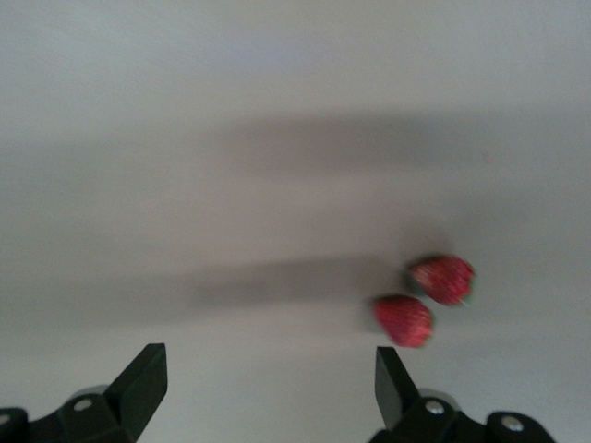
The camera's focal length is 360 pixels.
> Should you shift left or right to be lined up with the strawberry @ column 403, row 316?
Should be right.
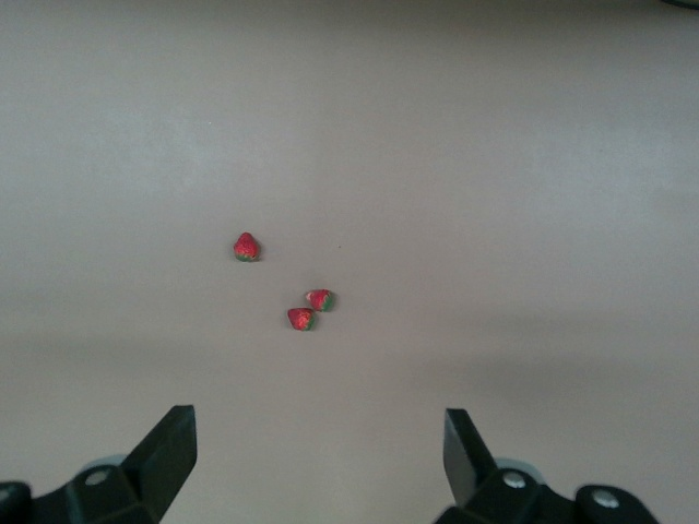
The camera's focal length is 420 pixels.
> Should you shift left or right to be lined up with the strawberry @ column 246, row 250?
Should be left.
